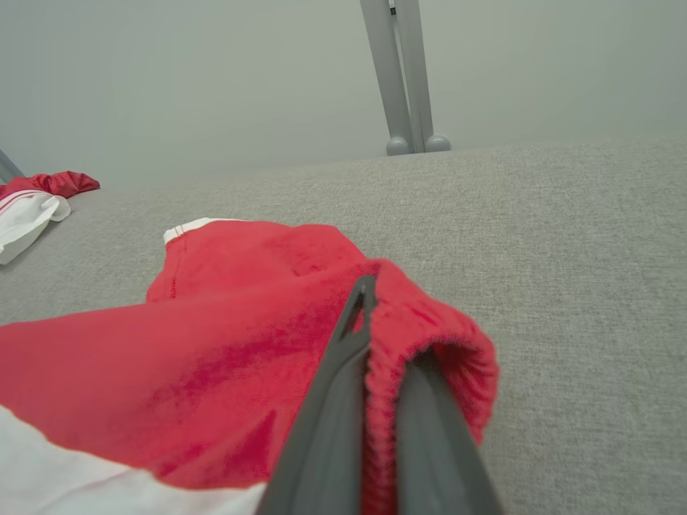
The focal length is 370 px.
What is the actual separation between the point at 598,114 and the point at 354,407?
61.5 cm

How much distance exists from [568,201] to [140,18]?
27.61 inches

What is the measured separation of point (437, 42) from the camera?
1.634 feet

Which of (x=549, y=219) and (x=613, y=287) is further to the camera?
(x=549, y=219)

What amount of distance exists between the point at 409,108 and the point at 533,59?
7.40 inches

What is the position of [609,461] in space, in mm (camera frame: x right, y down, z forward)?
(93, 71, 120)

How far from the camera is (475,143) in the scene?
58.4 cm

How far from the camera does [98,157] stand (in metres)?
0.859

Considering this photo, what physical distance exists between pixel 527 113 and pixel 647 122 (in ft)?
0.545

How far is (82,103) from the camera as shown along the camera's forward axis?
758 millimetres

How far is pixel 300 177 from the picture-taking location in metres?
0.344

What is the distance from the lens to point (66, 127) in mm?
816

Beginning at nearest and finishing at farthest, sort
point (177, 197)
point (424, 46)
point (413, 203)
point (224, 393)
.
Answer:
point (224, 393), point (413, 203), point (177, 197), point (424, 46)

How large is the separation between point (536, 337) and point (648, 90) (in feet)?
1.693

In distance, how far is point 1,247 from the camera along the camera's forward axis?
0.351 meters

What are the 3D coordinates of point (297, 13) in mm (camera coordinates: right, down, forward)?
(-66, -356, 530)

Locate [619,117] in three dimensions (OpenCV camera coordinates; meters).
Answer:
(0.398, -0.203, 0.495)

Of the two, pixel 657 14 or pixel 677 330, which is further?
pixel 657 14

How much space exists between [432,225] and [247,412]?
0.152 m

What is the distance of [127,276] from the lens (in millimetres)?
285

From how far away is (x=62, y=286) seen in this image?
303mm

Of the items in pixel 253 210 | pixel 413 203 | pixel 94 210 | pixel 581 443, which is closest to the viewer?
pixel 581 443
